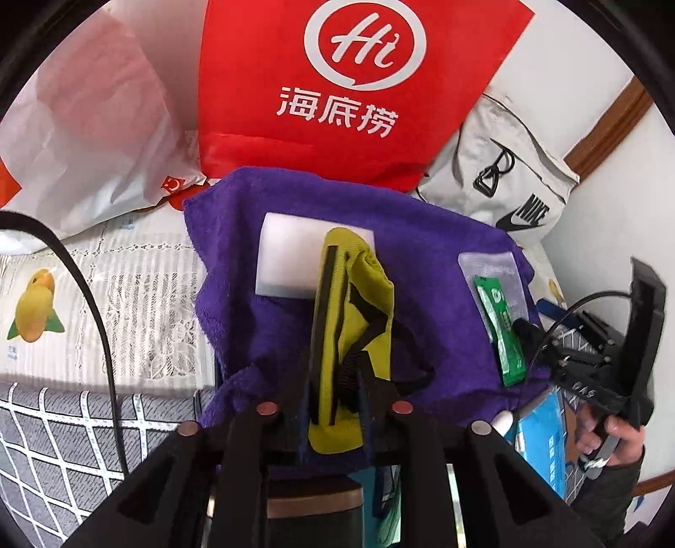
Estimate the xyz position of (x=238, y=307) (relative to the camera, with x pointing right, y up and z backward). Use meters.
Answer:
(-0.058, -0.009, -0.151)

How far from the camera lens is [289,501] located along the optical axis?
83 mm

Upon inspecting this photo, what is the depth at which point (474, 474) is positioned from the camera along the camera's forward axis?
0.162ft

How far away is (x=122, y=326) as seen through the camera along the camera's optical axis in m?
0.139

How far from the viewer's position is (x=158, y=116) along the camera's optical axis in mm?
132

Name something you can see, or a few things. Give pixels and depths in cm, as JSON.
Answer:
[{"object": "green sachet", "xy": [502, 332], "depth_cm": 23.5}, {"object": "white foam block", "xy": [286, 257], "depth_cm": 16.1}, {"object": "purple towel", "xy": [271, 320], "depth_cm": 17.0}, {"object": "translucent drawstring pouch", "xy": [493, 269], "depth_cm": 27.5}, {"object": "red paper bag", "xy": [346, 85], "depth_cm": 14.6}, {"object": "beige Nike bag", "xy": [506, 185], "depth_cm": 24.0}]

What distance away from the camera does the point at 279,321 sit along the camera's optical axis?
0.172m

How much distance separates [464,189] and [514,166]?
0.080 metres

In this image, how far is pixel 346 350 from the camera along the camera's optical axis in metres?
0.116

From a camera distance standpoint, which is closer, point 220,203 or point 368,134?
point 220,203

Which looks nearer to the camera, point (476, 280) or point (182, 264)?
point (182, 264)

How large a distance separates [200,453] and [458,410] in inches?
7.16

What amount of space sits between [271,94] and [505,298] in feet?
1.047

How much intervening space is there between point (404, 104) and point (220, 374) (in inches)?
9.11

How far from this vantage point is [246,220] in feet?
0.582

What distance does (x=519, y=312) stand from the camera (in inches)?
9.95

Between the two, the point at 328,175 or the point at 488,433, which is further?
the point at 328,175

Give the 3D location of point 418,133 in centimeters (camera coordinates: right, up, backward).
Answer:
(7.5, 14.2, -19.0)
